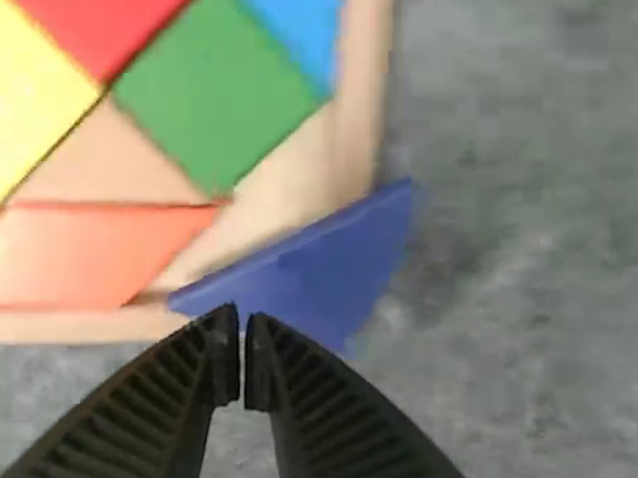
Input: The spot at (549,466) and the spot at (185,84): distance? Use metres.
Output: 0.155 m
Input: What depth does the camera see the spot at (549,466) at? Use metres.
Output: 0.198 m
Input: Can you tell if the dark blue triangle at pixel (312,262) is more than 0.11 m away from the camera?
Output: Yes
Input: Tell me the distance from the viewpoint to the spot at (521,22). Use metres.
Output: 0.163 m
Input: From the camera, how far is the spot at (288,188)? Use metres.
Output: 0.167 m
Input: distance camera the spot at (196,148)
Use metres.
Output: 0.159 m
